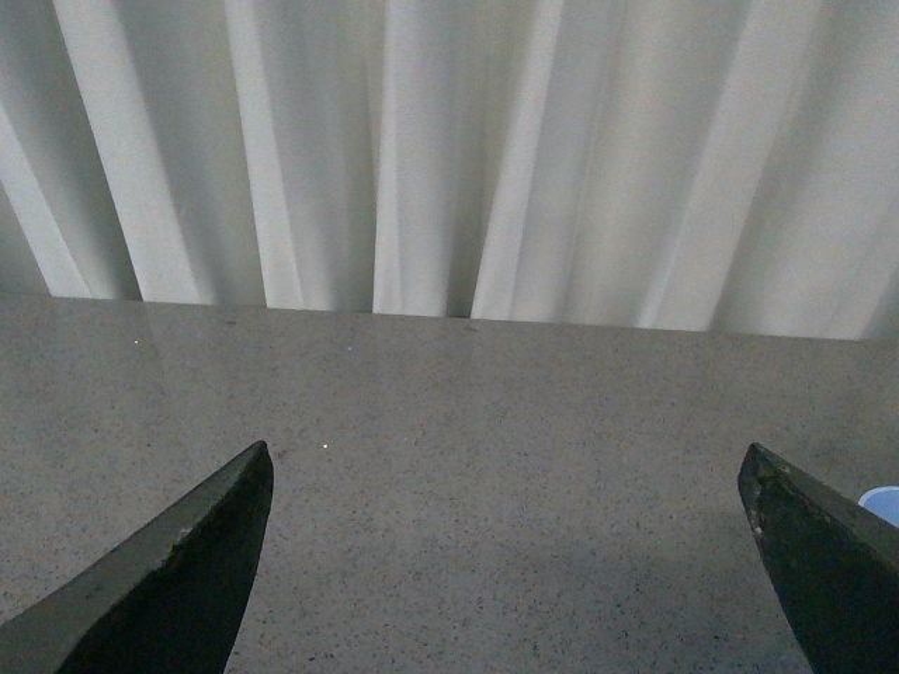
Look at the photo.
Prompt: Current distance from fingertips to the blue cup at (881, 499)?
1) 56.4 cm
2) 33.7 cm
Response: 2)

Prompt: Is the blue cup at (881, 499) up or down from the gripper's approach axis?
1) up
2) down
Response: 2)

